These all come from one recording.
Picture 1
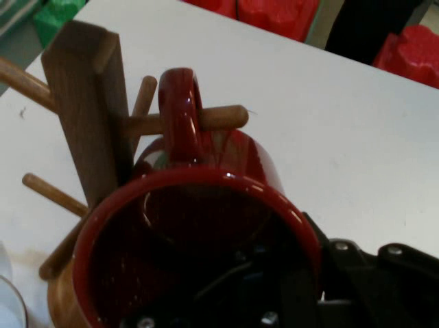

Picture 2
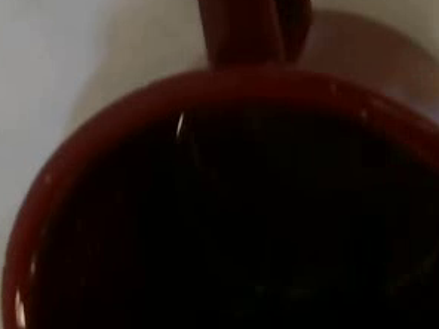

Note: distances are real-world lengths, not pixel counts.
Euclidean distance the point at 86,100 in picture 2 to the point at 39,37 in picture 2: 2 cm
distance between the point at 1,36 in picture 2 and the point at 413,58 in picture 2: 11 cm
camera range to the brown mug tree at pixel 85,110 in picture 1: 16 cm
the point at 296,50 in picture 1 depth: 65 cm
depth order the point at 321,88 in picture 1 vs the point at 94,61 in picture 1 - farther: The point at 321,88 in picture 1
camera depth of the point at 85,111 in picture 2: 25 cm
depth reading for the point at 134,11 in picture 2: 24 cm
